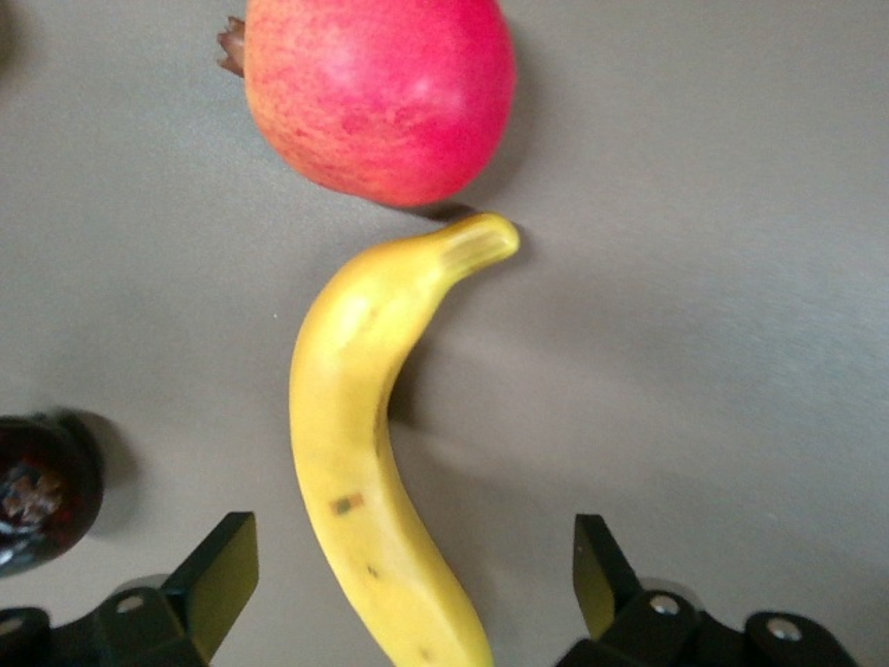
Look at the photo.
Input: Is the banana less than 8.1 centimeters away from the gripper tips or not? Answer yes or no.
Output: yes
Input: Work out how the tool tip must move in its own frame to touch the pinkish-red round fruit.
Output: left 0.7 centimeters, up 12.5 centimeters, back 2.4 centimeters
